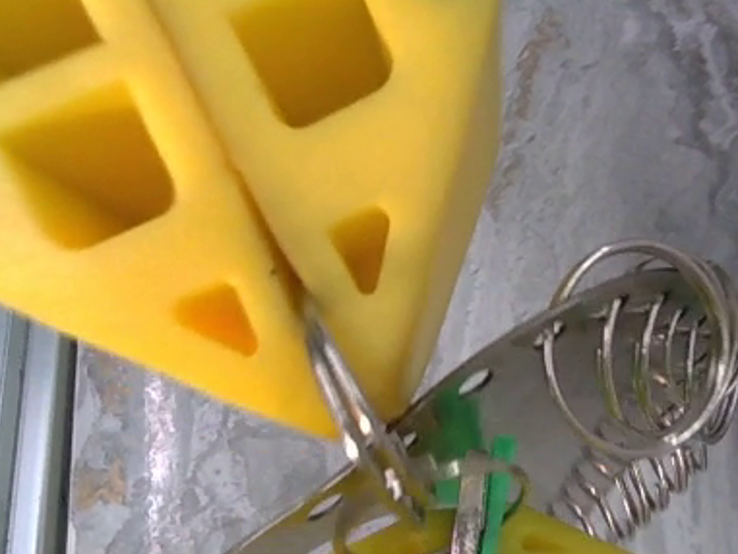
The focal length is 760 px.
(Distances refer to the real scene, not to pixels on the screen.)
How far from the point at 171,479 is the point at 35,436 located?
0.055 m

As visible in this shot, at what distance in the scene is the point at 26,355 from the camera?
0.302 m

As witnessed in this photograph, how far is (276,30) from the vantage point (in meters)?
0.059

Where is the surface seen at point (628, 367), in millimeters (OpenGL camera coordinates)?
(43, -15, -121)

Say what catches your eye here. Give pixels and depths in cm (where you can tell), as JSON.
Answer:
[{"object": "keyring", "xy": [338, 376]}, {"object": "green key", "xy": [491, 518], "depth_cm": 7.4}, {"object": "wire coil", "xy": [645, 351]}]

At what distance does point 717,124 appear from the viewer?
317 mm

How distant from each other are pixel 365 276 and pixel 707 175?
285 millimetres

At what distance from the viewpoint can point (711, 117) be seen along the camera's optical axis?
1.047 ft

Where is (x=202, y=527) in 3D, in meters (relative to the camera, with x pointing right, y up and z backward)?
(-0.055, -0.084, -0.261)

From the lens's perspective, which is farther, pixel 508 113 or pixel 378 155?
pixel 508 113

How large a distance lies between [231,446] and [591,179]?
17.7cm

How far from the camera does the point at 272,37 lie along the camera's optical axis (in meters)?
0.059

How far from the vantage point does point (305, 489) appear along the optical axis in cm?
26.3

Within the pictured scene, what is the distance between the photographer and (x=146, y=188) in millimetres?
68

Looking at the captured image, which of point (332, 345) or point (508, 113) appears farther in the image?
point (508, 113)

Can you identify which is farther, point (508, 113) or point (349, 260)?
point (508, 113)

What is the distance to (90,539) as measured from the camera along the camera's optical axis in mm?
265

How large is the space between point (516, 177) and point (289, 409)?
266 millimetres
